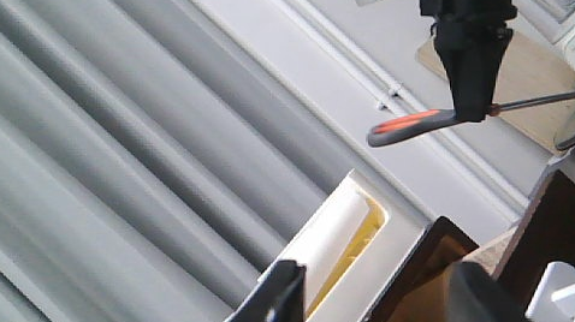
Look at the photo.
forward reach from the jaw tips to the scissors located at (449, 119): 35.5 centimetres
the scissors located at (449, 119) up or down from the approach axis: down
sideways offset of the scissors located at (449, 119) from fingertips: right by 6.5 centimetres
